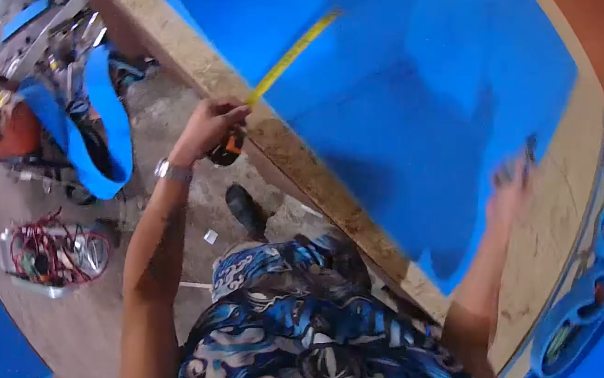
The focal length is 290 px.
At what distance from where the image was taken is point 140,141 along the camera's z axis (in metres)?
1.276

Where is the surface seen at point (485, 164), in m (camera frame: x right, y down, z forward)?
(0.385, -0.048, 0.509)

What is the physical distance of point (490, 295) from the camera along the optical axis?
355mm

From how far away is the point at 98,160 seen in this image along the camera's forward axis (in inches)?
45.25

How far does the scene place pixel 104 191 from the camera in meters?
1.123

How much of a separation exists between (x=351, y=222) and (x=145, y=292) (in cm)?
36.8

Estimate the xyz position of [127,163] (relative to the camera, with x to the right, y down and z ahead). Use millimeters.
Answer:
(-872, -118, 1229)

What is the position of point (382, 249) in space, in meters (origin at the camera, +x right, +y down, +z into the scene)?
(0.154, 0.117, 0.527)

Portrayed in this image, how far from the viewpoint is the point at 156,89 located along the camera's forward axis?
126.9cm

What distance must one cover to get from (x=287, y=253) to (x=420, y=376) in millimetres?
430

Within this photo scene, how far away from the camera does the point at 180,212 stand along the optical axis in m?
0.365

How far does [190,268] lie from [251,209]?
1.468 ft

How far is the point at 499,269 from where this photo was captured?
14.19 inches

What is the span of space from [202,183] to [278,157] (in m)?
1.000

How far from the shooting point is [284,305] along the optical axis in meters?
0.311

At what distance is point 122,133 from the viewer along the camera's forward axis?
4.003 feet

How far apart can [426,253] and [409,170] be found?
0.572 feet
